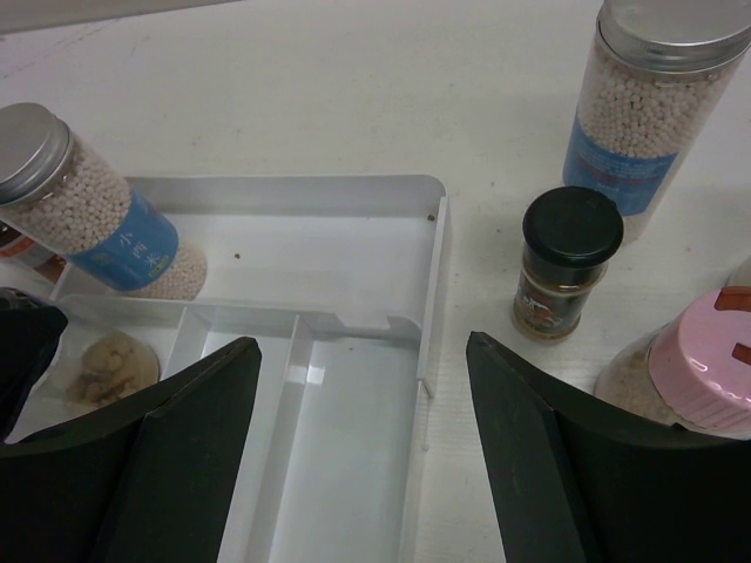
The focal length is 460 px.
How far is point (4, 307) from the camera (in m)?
0.222
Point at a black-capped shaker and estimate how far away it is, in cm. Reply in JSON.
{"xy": [569, 264], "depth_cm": 19.1}
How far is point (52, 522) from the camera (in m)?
0.058
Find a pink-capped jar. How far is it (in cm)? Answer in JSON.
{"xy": [698, 364], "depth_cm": 15.9}
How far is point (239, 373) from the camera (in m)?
0.129
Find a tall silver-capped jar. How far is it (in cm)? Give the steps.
Pixel: (657, 94)
Opposite edges: (587, 62), (702, 128)
Span in the image = √((702 - 587)² + (128 - 62)²) = 133 px
Physical span ≈ 6.0 cm
Depth = focal length × physical span / span in the image = 460 × 6.0 / 133 = 20.8 cm
